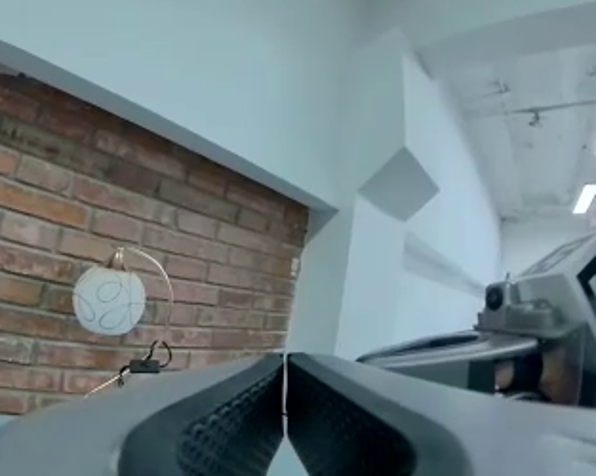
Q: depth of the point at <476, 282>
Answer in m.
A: Approximately 2.962 meters.
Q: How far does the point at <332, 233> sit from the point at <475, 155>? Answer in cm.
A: Straight line: 315.5 centimeters.
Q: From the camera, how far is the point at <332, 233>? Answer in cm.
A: About 97.3 centimeters from the camera.
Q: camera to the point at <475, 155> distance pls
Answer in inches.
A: 123.8 inches, roughly.
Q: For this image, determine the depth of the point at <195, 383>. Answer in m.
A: That's 0.084 meters.
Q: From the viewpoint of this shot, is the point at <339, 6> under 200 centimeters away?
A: yes
